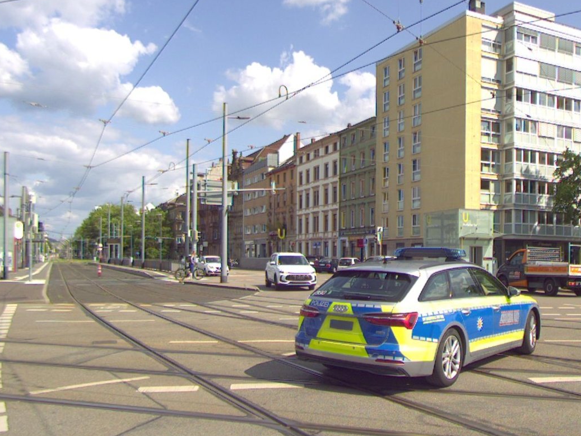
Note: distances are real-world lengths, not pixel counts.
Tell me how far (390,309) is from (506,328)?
3101mm

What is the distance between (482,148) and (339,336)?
2016 inches

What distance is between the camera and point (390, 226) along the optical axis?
59.4 metres

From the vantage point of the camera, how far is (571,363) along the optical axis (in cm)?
721

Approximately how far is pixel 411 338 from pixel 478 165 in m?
47.3

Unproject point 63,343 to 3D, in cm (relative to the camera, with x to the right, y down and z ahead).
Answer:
(-364, 197, 923)

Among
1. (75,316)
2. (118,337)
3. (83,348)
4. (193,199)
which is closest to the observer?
(83,348)

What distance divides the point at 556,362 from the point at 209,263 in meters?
34.5

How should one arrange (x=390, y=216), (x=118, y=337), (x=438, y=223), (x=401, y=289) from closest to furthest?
1. (x=401, y=289)
2. (x=118, y=337)
3. (x=438, y=223)
4. (x=390, y=216)

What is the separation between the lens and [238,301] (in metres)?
17.4

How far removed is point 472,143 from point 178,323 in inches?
1682

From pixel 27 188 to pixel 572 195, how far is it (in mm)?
38106

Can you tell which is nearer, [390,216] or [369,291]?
[369,291]

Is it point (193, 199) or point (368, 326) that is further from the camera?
point (193, 199)

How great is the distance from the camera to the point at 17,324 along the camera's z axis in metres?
11.7

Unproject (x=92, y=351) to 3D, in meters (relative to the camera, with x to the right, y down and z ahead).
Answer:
(-2.96, 1.93, 8.55)

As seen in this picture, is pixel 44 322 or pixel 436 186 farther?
pixel 436 186

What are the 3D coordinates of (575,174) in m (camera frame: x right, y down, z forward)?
(22.73, -3.38, 42.16)

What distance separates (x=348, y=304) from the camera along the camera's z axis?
5.80 meters

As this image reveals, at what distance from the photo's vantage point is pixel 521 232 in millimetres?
49261

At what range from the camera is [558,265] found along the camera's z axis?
827 inches

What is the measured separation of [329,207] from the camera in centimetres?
7336

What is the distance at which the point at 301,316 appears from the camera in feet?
20.2
